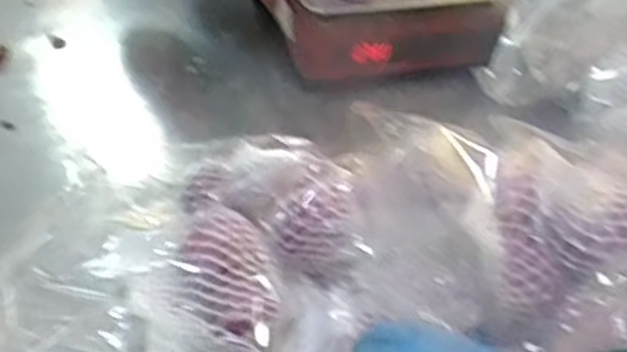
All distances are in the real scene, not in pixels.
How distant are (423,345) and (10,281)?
404 mm

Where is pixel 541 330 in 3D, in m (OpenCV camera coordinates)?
(0.196, 0.133, 0.685)

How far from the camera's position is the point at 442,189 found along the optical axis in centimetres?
66.1

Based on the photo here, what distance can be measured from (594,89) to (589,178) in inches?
12.71

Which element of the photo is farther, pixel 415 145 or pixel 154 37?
pixel 154 37

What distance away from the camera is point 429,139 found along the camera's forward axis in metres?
0.660

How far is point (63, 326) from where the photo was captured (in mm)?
698

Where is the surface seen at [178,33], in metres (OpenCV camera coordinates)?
(-0.204, -0.215, 1.150)

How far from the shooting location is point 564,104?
3.278 feet

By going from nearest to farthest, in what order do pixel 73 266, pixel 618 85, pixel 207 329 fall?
1. pixel 207 329
2. pixel 73 266
3. pixel 618 85

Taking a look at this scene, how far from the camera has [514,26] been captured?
1025mm

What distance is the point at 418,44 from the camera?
3.467 ft

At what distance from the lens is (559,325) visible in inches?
26.80

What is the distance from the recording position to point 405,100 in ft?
3.588

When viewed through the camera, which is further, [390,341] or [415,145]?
[415,145]

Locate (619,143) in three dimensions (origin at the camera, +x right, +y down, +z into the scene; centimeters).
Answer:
(28.2, -3.1, 73.6)

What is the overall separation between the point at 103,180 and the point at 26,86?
252mm

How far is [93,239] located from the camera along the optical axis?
753mm

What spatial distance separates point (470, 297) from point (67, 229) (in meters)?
0.404

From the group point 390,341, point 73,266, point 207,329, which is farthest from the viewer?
point 73,266

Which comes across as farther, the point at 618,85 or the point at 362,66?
the point at 362,66
